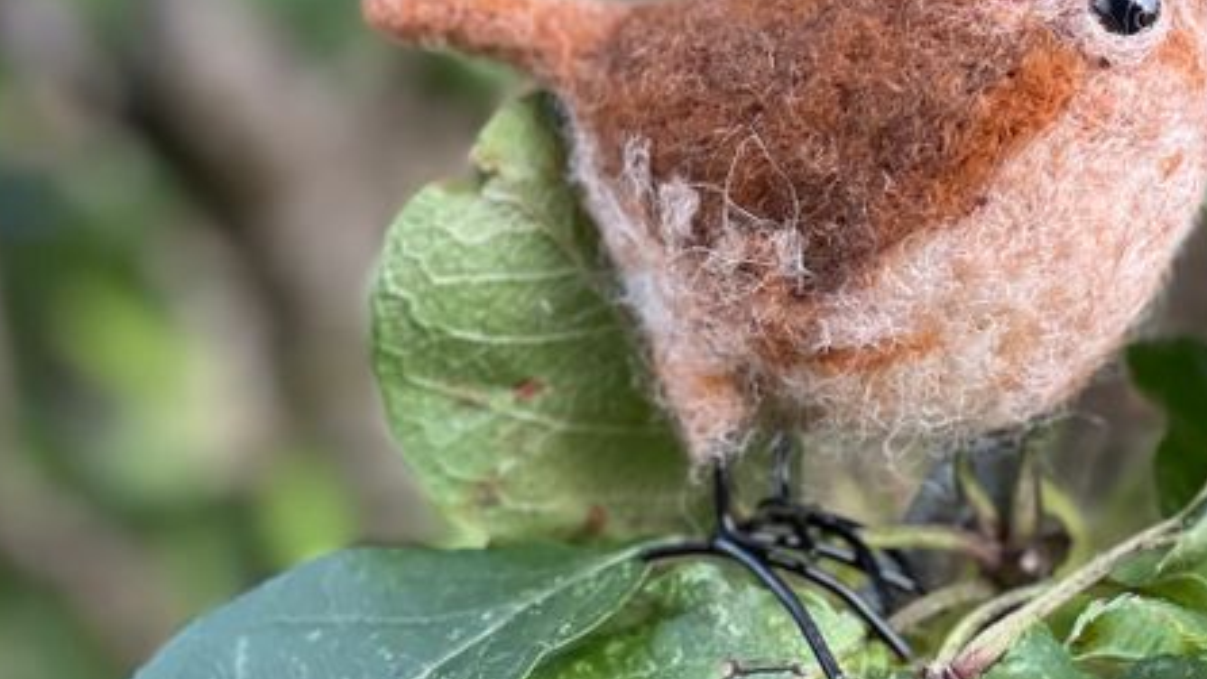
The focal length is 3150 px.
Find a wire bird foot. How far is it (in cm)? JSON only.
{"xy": [802, 558], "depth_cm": 31.7}
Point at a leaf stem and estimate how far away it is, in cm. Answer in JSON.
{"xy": [1032, 610], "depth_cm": 30.3}
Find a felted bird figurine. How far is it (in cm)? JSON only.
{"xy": [883, 169], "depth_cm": 30.5}
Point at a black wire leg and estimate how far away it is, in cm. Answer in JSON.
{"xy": [753, 566], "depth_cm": 30.8}
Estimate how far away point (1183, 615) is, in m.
0.300
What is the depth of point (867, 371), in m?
0.311
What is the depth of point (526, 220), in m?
0.330
